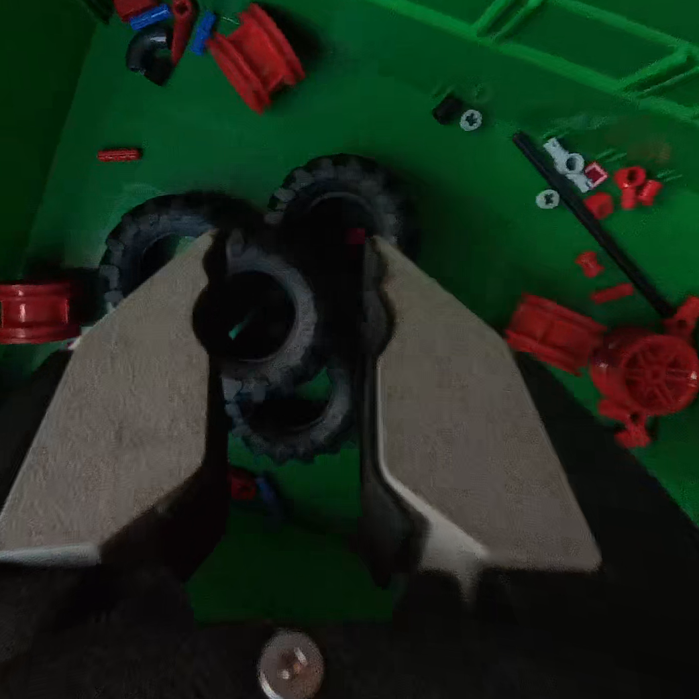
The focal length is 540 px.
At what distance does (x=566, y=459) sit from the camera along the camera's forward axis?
8.0 cm

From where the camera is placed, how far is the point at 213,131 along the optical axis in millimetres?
195

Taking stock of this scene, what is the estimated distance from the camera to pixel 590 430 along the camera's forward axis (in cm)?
8.5

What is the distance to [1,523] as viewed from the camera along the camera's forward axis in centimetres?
6.5

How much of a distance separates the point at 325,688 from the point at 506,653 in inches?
0.68

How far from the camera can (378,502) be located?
2.98 inches

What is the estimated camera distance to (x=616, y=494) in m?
0.076

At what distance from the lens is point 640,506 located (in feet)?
0.247

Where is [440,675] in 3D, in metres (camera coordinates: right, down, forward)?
(0.008, 0.029, 0.054)

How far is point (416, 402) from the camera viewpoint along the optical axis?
86mm

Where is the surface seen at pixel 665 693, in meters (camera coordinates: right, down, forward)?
(0.029, 0.032, 0.059)

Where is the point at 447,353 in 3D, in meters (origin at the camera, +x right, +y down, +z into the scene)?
(0.016, 0.000, 0.096)

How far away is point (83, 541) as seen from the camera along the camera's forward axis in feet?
0.210
